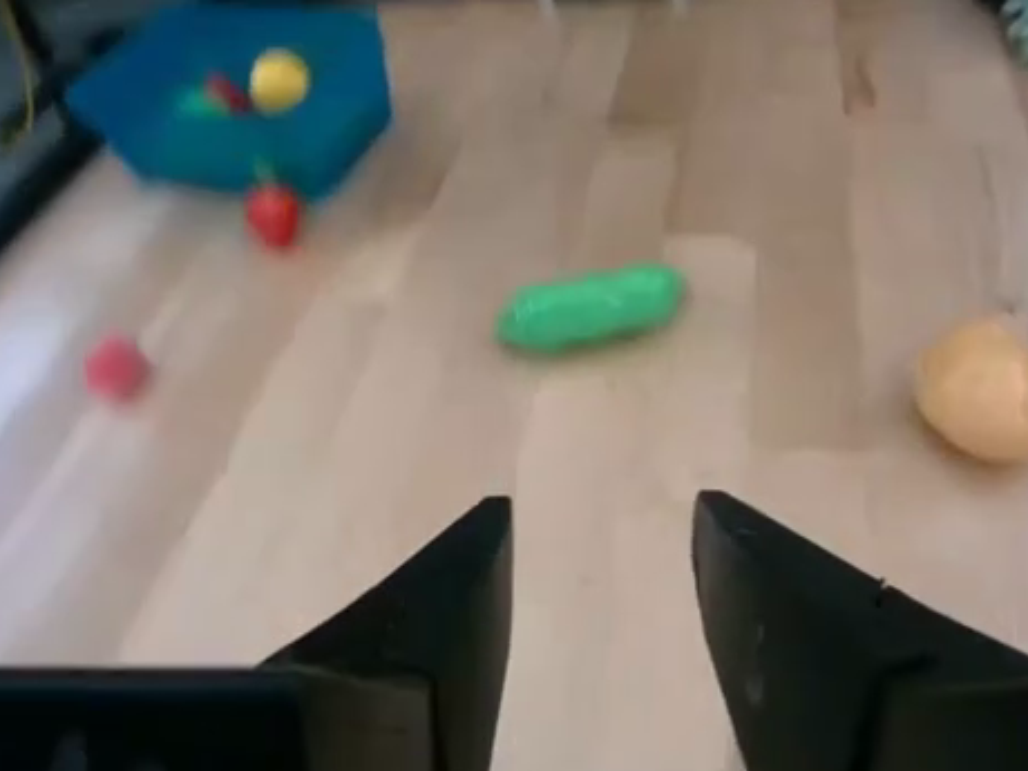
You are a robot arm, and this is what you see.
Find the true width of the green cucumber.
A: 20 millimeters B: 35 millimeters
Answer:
B
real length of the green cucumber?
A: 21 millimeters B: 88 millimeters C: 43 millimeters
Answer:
B
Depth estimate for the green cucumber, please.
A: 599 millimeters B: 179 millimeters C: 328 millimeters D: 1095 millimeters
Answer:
C
